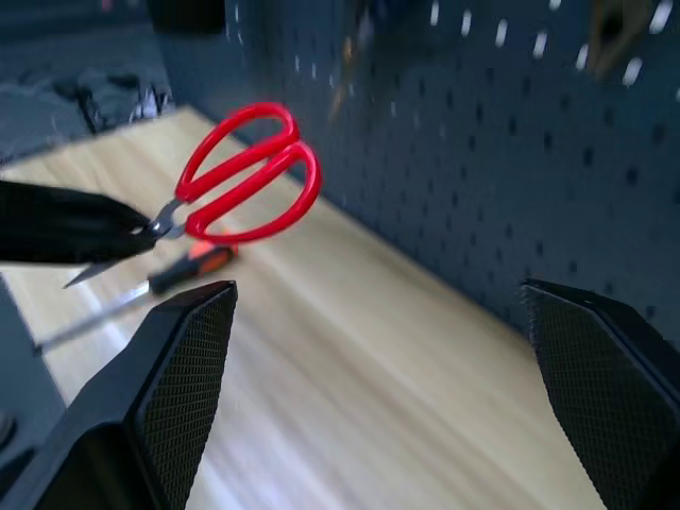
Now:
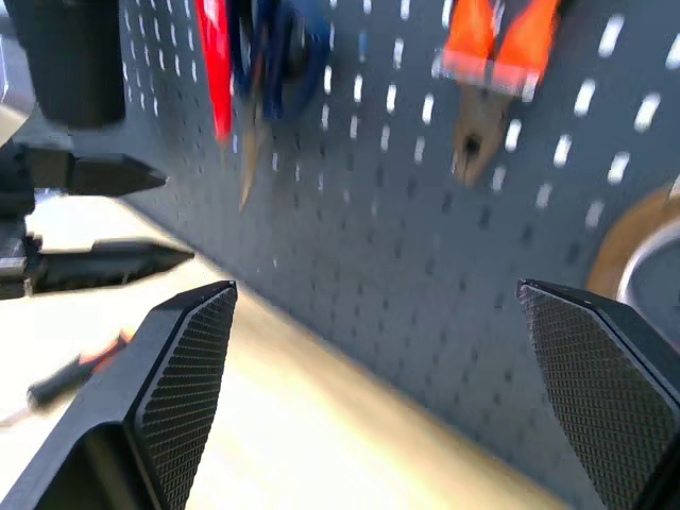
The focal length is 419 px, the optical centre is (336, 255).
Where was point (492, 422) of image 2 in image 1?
hidden
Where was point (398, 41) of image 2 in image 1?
out of view
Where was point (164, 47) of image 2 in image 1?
out of view
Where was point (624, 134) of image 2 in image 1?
out of view
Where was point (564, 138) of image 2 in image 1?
out of view
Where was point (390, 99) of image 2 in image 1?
out of view
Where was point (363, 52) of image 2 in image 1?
out of view
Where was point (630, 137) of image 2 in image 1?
out of view
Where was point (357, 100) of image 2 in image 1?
out of view
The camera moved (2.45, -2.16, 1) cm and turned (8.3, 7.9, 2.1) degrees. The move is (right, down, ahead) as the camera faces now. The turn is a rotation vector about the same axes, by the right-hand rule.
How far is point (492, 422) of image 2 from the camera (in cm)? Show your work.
Same point in image 1: hidden, so can't triangulate
Estimated depth ≈ 27.7 cm
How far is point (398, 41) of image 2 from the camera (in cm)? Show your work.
Same point in image 1: out of view, so can't triangulate
Estimated depth ≈ 20.6 cm
